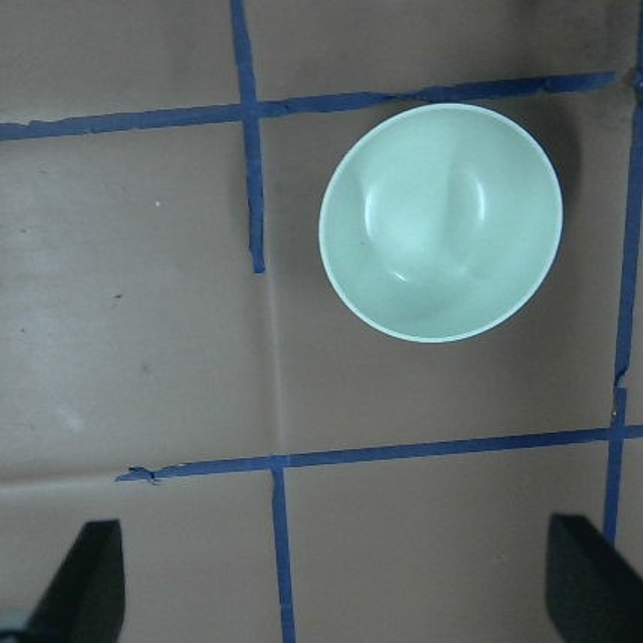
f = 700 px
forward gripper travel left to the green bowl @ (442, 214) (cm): 28
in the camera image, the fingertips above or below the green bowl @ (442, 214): below
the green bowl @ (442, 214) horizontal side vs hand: right
